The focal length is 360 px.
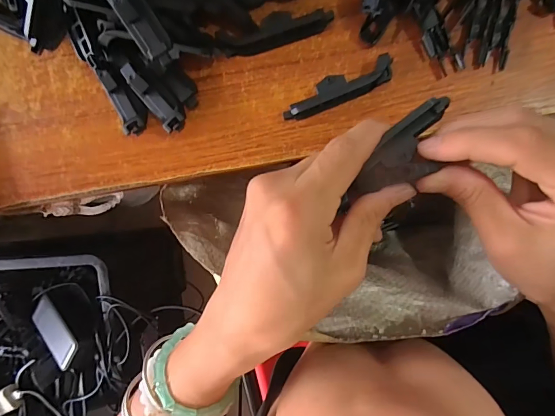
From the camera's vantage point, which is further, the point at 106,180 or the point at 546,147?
the point at 106,180

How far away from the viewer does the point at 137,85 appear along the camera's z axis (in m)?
0.242

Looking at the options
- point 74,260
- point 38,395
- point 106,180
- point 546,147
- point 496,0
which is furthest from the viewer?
point 38,395

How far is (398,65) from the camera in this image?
24.0cm

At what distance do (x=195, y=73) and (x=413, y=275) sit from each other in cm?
25.8

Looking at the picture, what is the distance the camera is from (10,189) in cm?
27.6

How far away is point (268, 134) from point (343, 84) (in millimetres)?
60

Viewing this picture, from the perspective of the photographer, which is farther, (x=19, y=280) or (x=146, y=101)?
(x=19, y=280)

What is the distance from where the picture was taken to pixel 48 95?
0.269 m

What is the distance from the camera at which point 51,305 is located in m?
0.613

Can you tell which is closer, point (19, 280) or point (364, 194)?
point (364, 194)

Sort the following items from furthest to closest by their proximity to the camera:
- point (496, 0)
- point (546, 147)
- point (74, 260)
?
point (74, 260), point (496, 0), point (546, 147)

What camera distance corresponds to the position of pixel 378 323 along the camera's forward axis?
0.846 feet

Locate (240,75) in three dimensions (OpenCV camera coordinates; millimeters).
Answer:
(-25, -91, 253)

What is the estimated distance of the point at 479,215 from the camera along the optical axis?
0.167 metres

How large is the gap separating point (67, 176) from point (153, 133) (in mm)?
71

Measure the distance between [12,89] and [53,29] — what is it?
61 mm

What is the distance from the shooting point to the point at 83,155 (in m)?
0.271

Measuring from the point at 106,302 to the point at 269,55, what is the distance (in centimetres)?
49.4

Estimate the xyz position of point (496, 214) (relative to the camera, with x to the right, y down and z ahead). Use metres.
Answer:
(0.102, 0.003, 0.163)

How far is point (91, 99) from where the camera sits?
266 millimetres

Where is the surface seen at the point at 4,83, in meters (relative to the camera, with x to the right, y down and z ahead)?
(-0.191, -0.088, 0.272)

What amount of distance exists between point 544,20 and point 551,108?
0.057m
